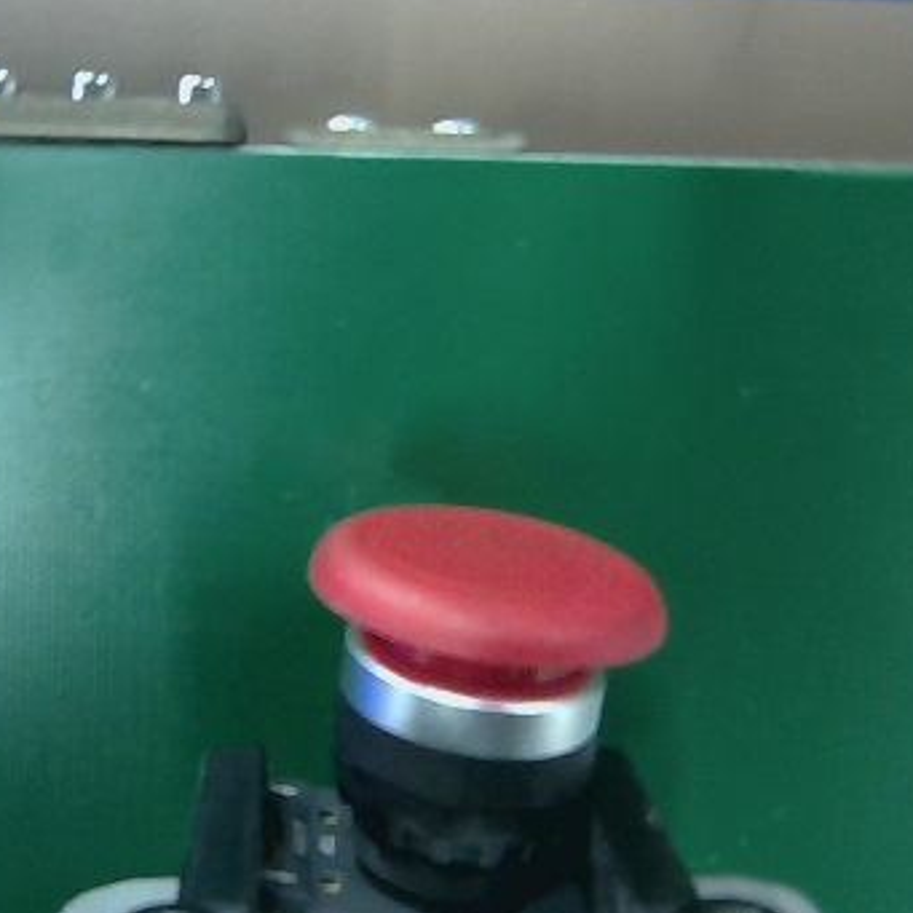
Q1. How far must the end effector travel sideways and vertically to aim directly at the red button @ (x=483, y=601)? A rough figure will do.
A1. 5 mm to the right / 38 mm up

